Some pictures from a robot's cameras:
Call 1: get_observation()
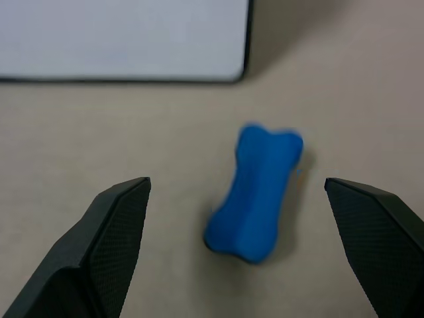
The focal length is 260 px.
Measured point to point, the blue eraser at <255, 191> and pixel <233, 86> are 8.1 cm apart.
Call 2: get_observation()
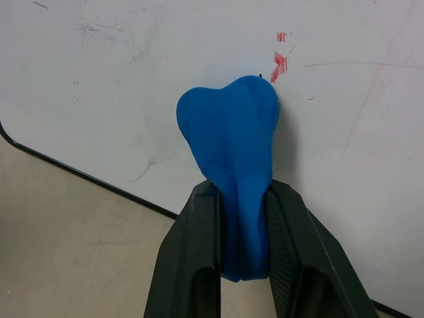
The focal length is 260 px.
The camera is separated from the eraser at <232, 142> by 8.9 cm.
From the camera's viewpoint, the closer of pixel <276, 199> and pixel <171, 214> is pixel <276, 199>.
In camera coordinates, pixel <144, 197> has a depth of 14.7 cm.
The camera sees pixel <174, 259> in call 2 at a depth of 6.3 cm.
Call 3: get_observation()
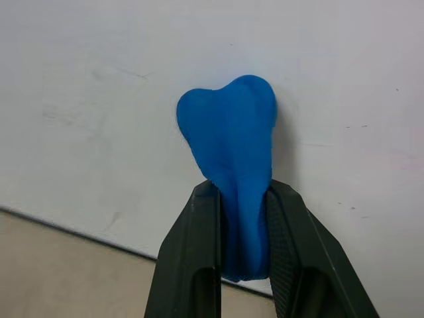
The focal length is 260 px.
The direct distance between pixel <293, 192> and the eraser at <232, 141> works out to 2.6 cm.
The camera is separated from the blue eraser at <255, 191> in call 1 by 13.2 cm.
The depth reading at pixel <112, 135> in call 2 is 13.5 cm.
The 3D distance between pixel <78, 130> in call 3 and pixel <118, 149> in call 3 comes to 2.2 cm.
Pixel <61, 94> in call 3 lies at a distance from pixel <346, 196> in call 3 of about 13.6 cm.
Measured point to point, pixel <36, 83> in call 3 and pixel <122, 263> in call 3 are 10.7 cm apart.
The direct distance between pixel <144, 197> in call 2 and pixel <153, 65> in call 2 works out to 7.2 cm.
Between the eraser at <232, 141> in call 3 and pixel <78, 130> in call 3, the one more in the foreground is the eraser at <232, 141> in call 3.
